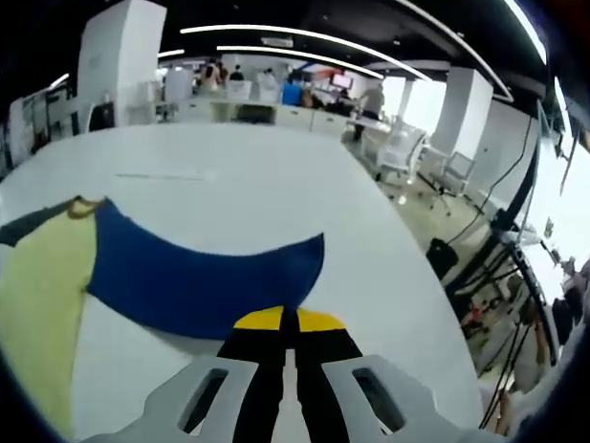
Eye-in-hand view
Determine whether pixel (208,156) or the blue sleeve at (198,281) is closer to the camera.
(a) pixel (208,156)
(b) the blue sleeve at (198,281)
(b)
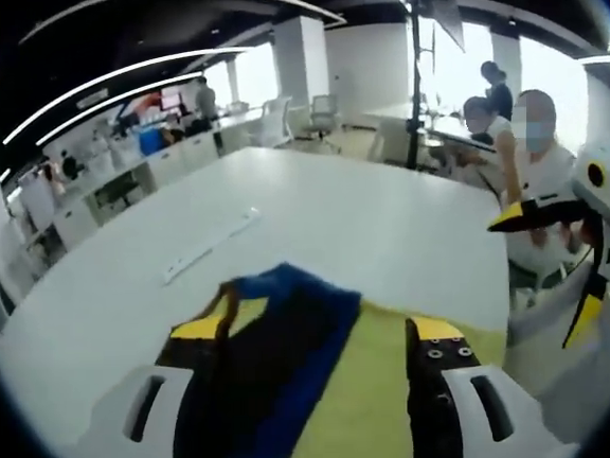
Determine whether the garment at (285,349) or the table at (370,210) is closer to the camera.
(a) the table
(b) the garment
(b)
